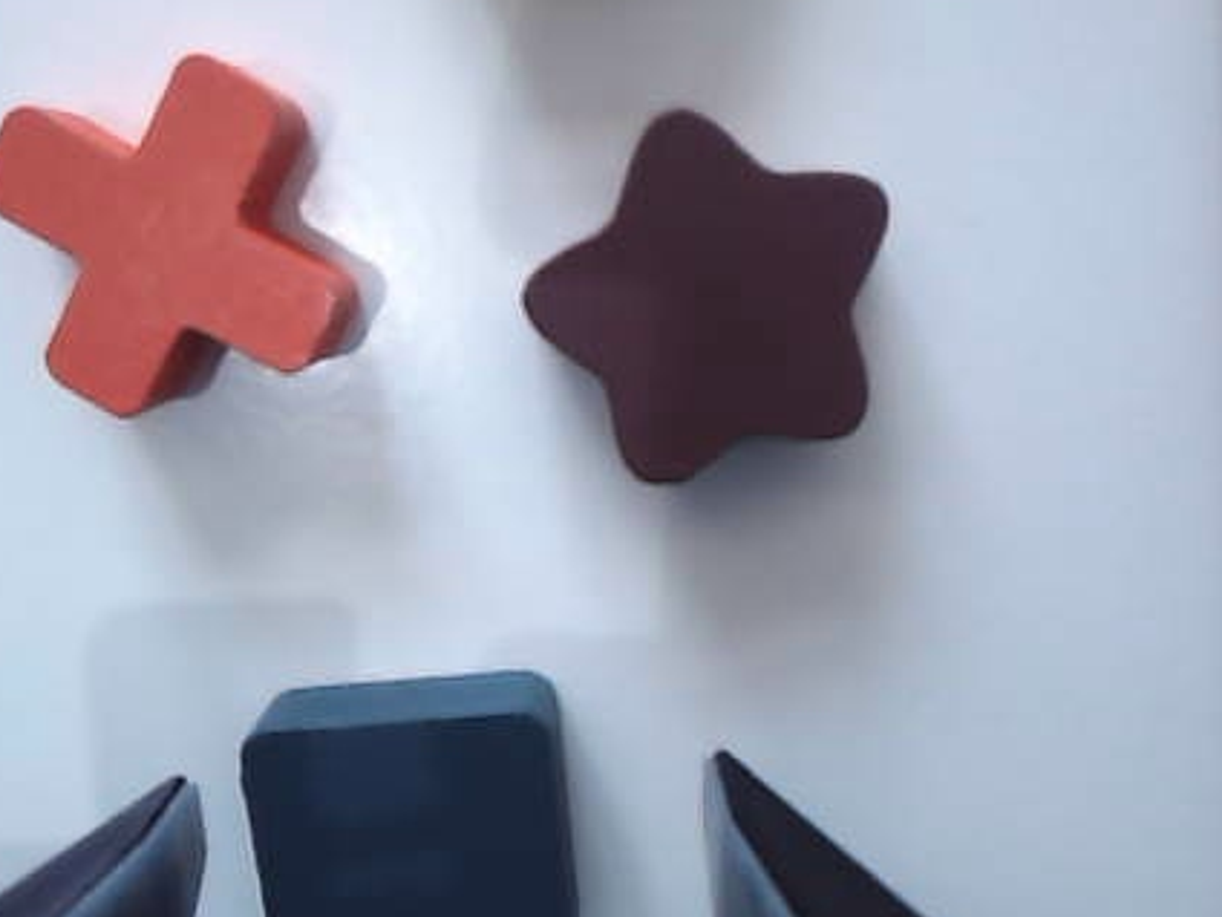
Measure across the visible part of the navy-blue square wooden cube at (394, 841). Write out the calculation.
Physical size ≈ 3.3 cm
Edge pixels: (257, 853), (567, 828)
Size in pixels = √((567 - 257)² + (853 - 828)²) = 311 px
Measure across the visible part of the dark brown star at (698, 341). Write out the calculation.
Physical size ≈ 3.1 cm
Edge pixels: (646, 479), (765, 167)
Size in pixels = √((765 - 646)² + (479 - 167)²) = 334 px
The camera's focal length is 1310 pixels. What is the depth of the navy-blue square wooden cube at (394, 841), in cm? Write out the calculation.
Distance from the camera = focal length × physical size / size in pixels = 1310 × 3.3 / 311 = 13.9 cm
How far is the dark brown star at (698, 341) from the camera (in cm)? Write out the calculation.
Distance from the camera = focal length × physical size / size in pixels = 1310 × 3.1 / 334 = 12.2 cm
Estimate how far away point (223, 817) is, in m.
0.16
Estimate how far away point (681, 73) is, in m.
0.13
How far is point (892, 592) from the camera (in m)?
0.14
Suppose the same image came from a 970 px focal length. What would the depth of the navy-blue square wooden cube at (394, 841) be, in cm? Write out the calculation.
Distance from the camera = focal length × physical size / size in pixels = 970 × 3.3 / 311 = 10.3 cm
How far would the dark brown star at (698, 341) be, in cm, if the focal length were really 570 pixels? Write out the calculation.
Distance from the camera = focal length × physical size / size in pixels = 570 × 3.1 / 334 = 5.3 cm
